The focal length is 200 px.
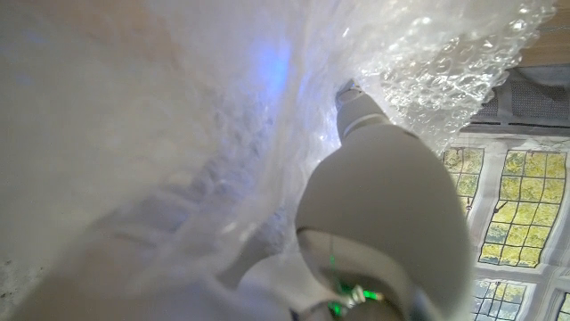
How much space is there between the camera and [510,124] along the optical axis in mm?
563

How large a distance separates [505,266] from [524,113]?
0.442m

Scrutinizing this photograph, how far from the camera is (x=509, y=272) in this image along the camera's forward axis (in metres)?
0.640

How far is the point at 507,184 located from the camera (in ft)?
1.913

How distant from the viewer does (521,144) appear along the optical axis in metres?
0.564

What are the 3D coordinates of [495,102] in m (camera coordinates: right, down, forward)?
(0.592, -0.173, 0.566)

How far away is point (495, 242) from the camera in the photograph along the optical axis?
62.3 centimetres

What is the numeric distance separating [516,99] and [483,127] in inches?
4.48

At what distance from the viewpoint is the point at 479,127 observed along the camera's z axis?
57.1 centimetres

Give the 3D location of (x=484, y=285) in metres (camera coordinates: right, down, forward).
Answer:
(0.660, 0.367, 0.665)

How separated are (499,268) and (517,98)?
1.616ft

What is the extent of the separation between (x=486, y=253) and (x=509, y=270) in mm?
93

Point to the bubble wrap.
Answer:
(178, 116)

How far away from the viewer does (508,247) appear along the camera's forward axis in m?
0.621

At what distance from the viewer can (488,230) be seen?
61.8cm

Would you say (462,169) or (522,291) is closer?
(462,169)
